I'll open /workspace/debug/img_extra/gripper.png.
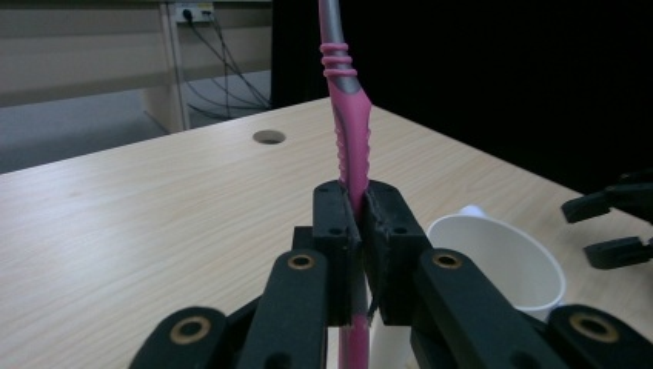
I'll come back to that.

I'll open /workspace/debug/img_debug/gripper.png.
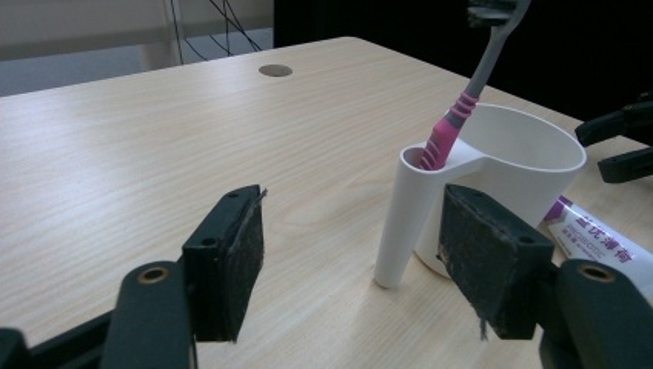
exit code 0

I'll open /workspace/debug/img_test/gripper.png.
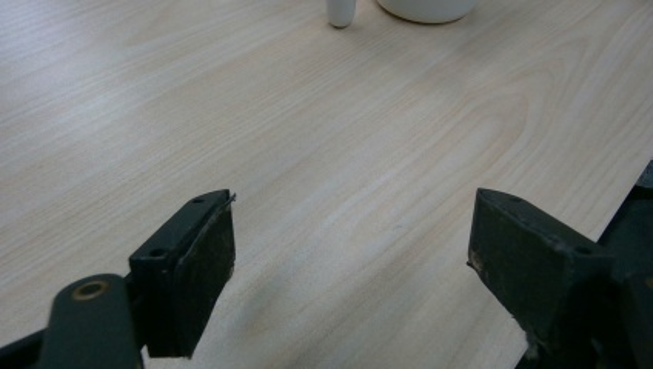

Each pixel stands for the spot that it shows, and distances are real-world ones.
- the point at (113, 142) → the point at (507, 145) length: 187mm
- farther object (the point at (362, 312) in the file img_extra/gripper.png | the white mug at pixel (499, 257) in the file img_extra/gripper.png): the white mug at pixel (499, 257) in the file img_extra/gripper.png
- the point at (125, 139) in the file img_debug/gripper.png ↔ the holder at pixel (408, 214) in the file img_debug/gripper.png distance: 284mm
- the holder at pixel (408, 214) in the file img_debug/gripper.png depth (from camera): 166mm
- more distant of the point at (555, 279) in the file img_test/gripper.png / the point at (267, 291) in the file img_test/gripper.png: the point at (267, 291) in the file img_test/gripper.png
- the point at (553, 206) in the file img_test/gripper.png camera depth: 143mm
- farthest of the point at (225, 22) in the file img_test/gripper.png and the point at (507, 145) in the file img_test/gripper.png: the point at (225, 22) in the file img_test/gripper.png
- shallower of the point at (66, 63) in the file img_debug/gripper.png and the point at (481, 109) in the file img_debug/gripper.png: the point at (481, 109) in the file img_debug/gripper.png
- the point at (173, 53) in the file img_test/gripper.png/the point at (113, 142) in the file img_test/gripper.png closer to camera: the point at (113, 142) in the file img_test/gripper.png
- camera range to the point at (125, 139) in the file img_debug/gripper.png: 318mm
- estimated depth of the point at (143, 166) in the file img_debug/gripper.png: 287mm
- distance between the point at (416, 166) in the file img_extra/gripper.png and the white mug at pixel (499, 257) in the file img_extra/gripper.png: 261mm
